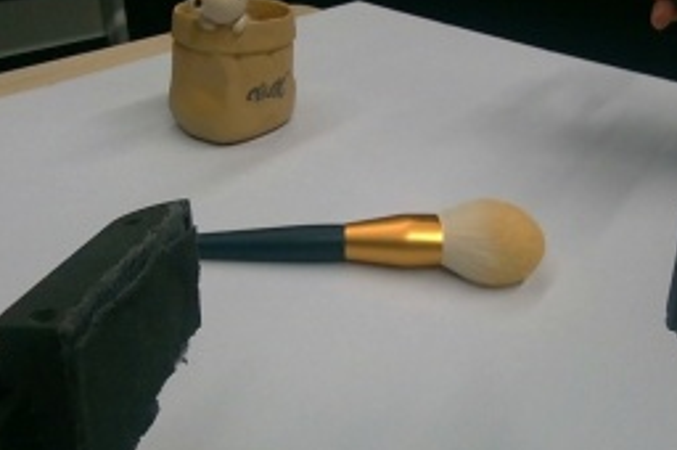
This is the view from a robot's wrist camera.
1. Any idea how wide the gold ferrule is? I need it in m.
0.024 m.
2. I'm curious how long the gold ferrule is.
(A) 0.047 m
(B) 0.029 m
(C) 0.075 m
(D) 0.121 m
A
3. camera to the brush handle distance pls
(A) 0.408 m
(B) 0.275 m
(C) 0.185 m
(D) 0.607 m
B
